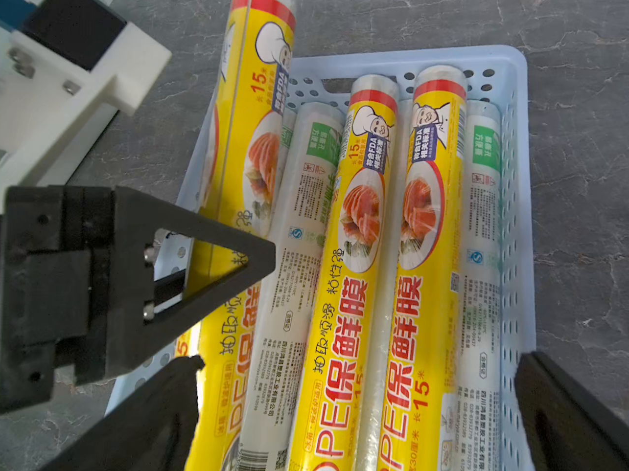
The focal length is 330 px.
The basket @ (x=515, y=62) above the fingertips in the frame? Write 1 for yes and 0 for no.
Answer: 1
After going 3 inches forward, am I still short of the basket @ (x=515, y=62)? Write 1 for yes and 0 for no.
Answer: 1
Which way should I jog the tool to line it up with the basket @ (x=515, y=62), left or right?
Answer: Right
